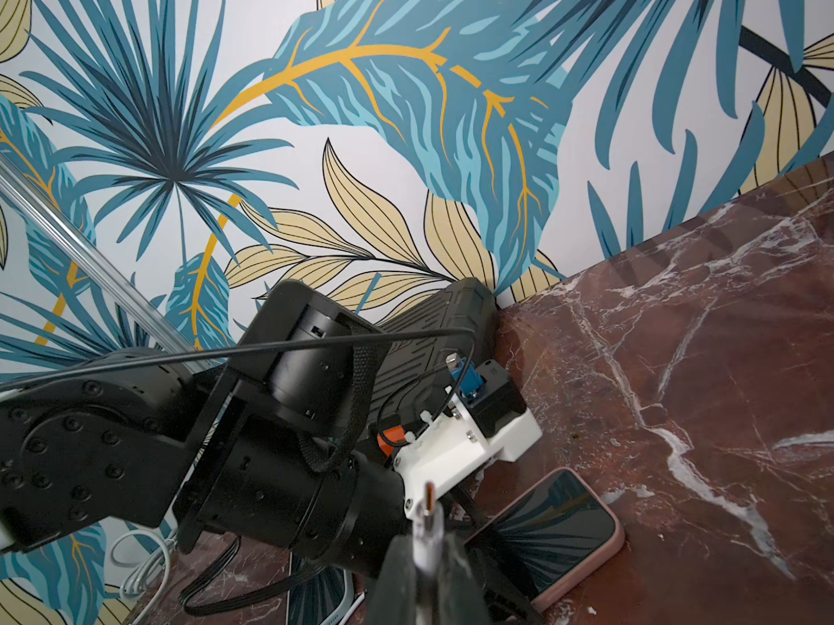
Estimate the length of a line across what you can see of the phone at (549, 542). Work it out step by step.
Physical span ≈ 7.2 cm
Endpoints: (515, 500), (580, 581)
Span in pixels = √((580 − 515)² + (581 − 500)²) = 104 px
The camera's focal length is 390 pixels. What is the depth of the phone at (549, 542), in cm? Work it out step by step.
Depth = focal length × physical span ÷ span in pixels = 390 × 7.2 ÷ 104 = 27.0 cm
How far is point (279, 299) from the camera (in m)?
0.186
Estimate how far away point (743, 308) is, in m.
0.323
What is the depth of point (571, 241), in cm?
54.5
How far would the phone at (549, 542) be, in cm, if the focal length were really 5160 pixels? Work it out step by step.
Depth = focal length × physical span ÷ span in pixels = 5160 × 7.2 ÷ 104 = 357.2 cm
